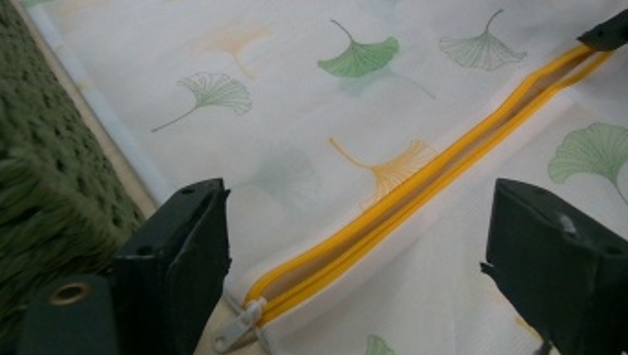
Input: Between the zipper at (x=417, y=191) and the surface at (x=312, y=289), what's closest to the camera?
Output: surface at (x=312, y=289)
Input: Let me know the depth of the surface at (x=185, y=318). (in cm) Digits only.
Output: 7.3
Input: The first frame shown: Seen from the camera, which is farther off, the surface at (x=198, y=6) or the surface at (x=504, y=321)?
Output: surface at (x=198, y=6)
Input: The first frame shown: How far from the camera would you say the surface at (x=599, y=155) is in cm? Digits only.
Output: 20.6
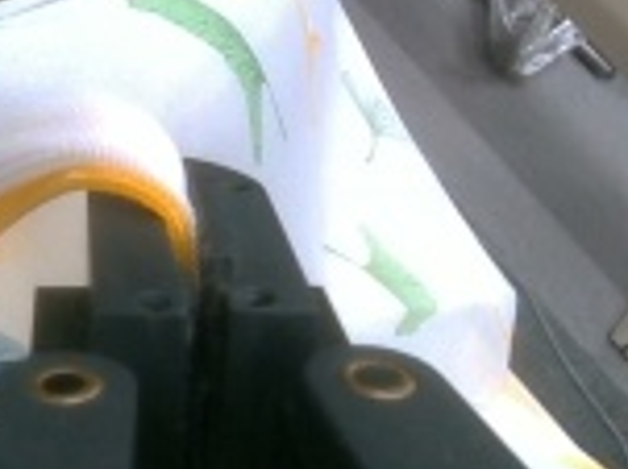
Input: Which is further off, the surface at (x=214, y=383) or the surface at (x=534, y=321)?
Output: surface at (x=534, y=321)
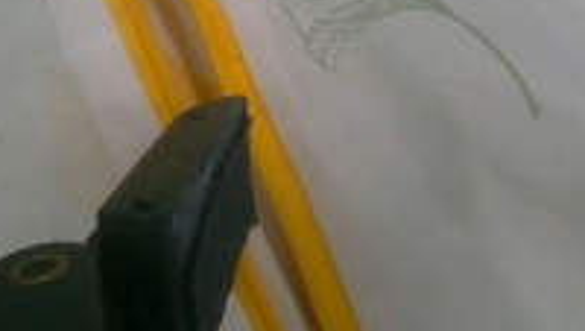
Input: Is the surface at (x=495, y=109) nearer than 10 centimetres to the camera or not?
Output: no
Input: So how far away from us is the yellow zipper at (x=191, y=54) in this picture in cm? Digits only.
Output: 12.6
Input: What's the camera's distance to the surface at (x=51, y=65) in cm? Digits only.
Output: 12.4
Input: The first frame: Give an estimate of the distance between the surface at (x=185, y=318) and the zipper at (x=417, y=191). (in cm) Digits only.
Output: 14.7
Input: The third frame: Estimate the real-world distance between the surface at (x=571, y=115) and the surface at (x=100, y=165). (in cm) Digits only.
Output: 9.8
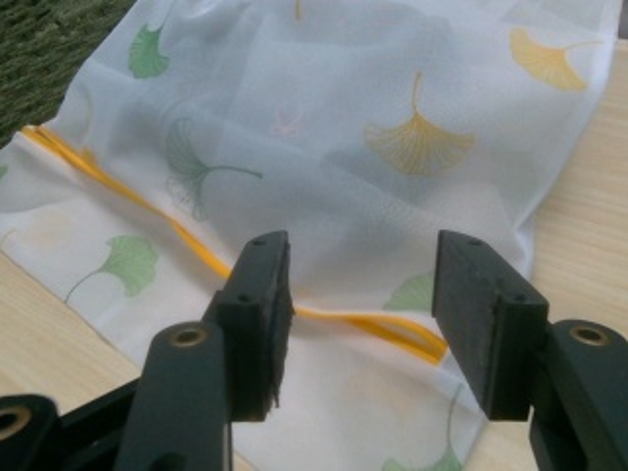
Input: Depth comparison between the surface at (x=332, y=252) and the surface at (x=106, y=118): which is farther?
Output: surface at (x=106, y=118)
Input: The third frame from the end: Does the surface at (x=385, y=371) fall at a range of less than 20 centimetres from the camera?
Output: yes
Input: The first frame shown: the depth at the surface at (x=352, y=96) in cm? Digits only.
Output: 23.8
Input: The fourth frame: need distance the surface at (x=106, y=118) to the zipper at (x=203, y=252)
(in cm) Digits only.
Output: 11.0
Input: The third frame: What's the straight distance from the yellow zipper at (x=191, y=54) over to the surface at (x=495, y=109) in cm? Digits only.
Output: 6.4
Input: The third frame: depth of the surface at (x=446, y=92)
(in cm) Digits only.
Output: 13.2
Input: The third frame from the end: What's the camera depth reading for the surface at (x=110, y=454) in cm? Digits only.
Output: 6.2
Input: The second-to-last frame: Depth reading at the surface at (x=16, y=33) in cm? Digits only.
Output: 12.4
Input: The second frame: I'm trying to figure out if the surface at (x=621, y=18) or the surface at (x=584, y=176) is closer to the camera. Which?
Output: surface at (x=621, y=18)
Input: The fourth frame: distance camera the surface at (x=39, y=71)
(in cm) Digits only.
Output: 35.6
